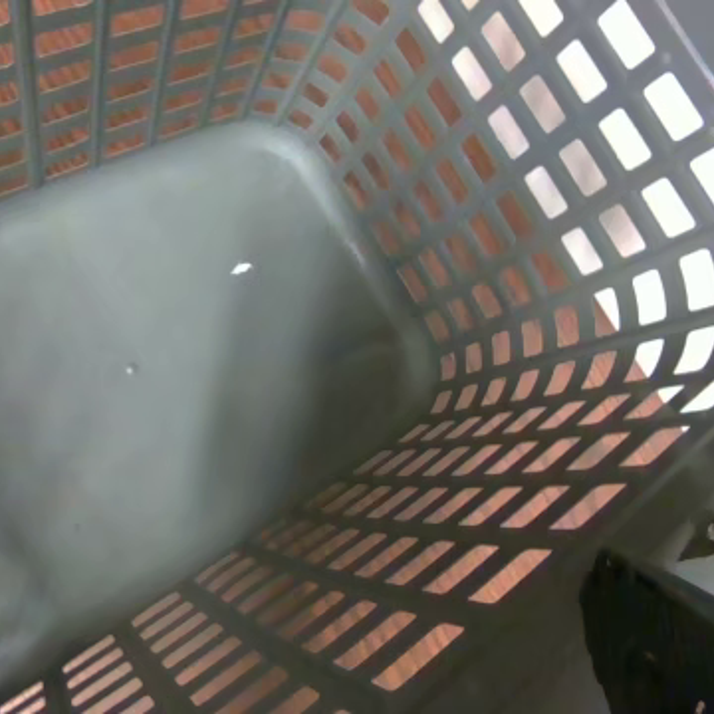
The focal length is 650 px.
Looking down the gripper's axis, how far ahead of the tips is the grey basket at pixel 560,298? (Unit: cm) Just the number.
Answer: 23.3
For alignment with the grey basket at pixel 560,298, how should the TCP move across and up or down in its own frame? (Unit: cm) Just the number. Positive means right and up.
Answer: [14.8, -4.3]
